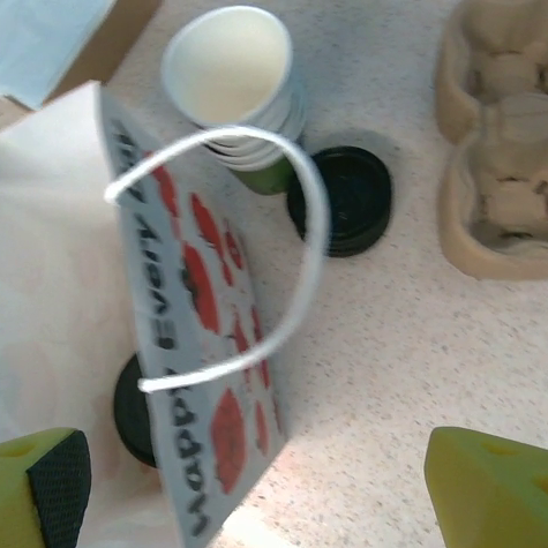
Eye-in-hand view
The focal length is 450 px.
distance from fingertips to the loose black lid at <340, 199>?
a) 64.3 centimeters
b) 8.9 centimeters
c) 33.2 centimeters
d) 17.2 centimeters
c) 33.2 centimeters
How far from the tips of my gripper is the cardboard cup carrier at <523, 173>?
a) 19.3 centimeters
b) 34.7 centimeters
b) 34.7 centimeters
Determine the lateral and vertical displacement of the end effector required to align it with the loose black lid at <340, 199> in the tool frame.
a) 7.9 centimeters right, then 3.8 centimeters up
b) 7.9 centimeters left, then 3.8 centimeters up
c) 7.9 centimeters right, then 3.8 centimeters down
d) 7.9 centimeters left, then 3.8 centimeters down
c) 7.9 centimeters right, then 3.8 centimeters down
